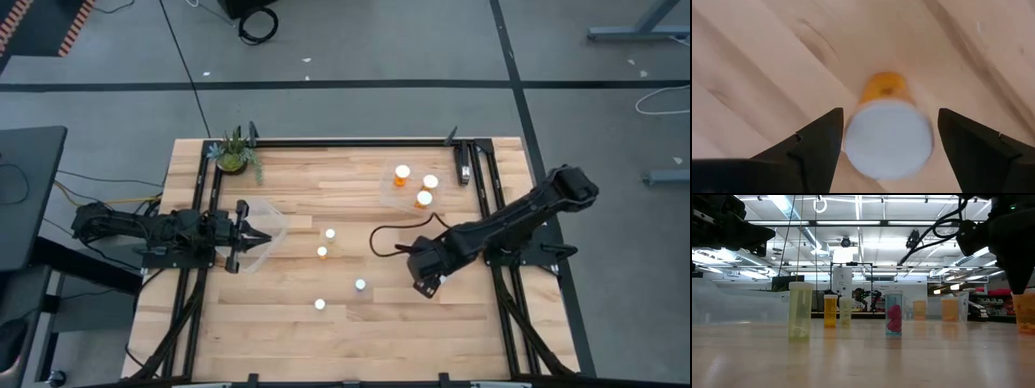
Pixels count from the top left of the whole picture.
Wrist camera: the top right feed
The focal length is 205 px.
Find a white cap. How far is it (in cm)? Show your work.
Position in the image: (888, 139)
Opposite edges: (844, 139), (932, 139)
Apparent size = 932 - 844 = 88 px
Actual size ≈ 4.2 cm
Depth = focal length · actual size / apparent size = 205 · 4.2 / 88 = 9.8 cm
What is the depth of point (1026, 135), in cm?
16.7
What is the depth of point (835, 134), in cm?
8.7
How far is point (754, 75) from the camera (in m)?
0.167
